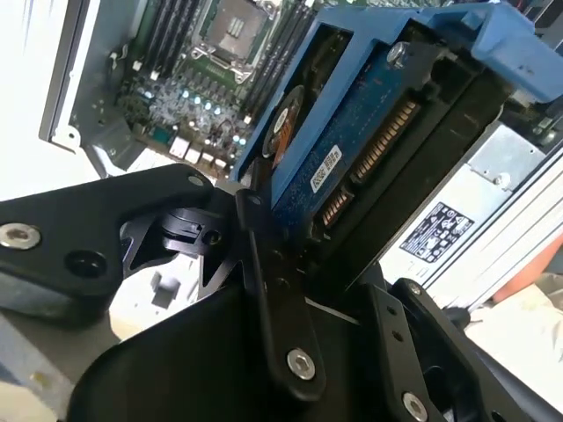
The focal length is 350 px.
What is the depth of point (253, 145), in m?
0.196
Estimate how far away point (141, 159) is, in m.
0.382
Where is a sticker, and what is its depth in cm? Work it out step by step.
Location: (329, 163)
Endpoints: (312, 188), (339, 148)
Apparent size = sqrt((339 - 312)^2 + (188 - 148)^2) = 48 px
Actual size: about 1.5 cm
Depth = focal length * actual size / apparent size = 350 * 1.5 / 48 = 10.9 cm
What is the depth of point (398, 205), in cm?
9.5
